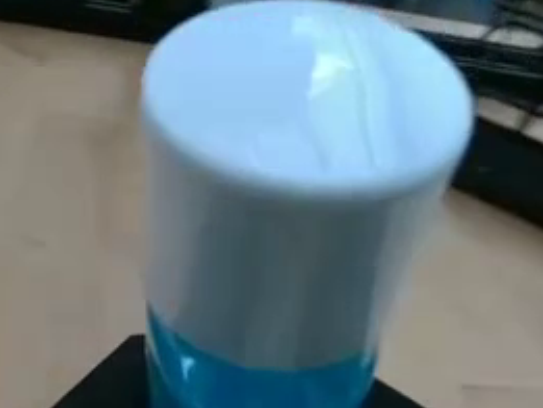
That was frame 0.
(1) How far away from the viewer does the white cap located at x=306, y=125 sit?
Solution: 5.2 cm.
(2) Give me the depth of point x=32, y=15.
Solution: 46.9 cm.
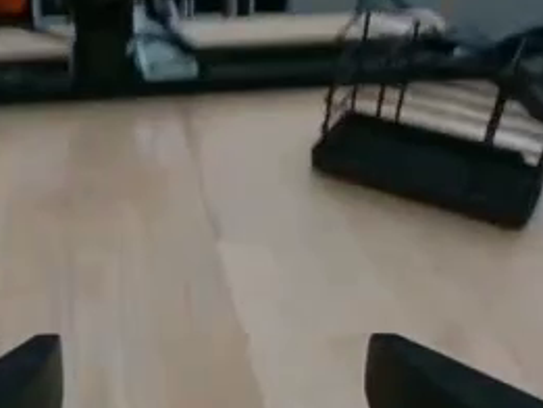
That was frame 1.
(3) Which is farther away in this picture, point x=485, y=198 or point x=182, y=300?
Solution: Point x=485, y=198.
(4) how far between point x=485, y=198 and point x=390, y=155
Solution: 7.5 cm.
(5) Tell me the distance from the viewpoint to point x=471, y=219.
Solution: 49.1 cm.
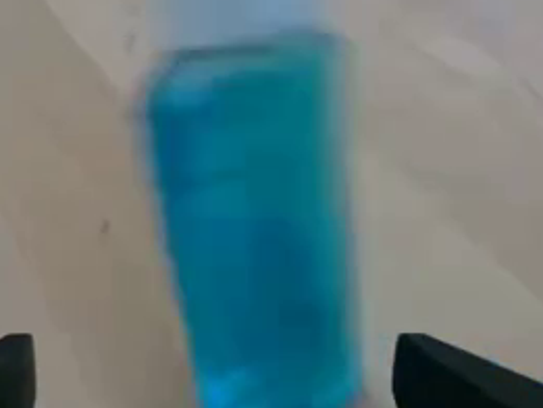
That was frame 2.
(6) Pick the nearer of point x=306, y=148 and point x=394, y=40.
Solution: Point x=306, y=148.
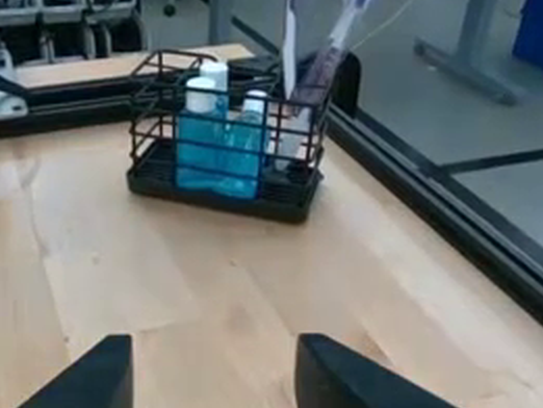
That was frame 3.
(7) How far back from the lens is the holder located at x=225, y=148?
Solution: 52.9 cm.
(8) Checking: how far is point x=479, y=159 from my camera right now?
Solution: 260.5 cm.
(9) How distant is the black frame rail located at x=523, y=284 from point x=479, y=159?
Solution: 220.5 cm.
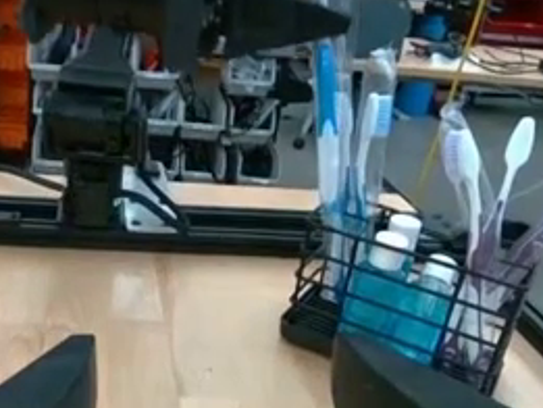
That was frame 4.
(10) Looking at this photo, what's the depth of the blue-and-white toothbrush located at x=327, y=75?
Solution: 45.7 cm.
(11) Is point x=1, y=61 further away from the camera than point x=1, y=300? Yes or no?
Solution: Yes.
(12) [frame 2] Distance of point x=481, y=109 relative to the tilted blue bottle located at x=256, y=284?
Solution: 12.4 cm.
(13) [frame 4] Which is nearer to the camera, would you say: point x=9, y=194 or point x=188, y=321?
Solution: Point x=188, y=321.
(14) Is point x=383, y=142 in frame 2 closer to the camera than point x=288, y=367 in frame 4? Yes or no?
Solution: Yes.
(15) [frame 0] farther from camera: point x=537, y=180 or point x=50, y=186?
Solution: Point x=537, y=180.
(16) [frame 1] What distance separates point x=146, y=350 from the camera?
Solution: 35.9 cm.
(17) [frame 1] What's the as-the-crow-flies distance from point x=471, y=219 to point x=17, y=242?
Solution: 31.0 cm.
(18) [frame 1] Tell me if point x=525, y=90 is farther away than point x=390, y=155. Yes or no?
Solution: Yes.
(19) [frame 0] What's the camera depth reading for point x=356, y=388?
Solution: 7.0 cm.
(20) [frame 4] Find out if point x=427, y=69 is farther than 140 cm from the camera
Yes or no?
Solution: Yes.
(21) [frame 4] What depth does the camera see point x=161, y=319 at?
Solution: 52.6 cm.
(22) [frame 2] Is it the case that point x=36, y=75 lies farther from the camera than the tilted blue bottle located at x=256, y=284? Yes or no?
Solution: Yes.
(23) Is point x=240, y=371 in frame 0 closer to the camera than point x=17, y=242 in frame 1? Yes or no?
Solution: Yes.
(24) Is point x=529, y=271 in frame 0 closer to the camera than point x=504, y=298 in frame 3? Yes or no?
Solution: Yes.
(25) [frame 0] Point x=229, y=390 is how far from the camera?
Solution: 6.2 cm.
